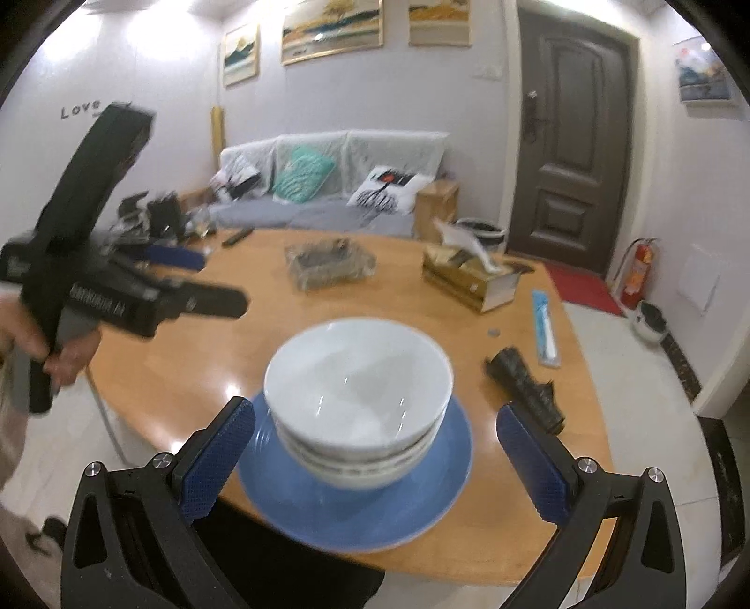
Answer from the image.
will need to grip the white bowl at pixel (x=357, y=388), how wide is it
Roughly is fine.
12 cm

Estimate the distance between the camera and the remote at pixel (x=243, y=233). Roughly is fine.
84 cm

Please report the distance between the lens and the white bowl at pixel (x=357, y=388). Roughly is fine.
23 cm

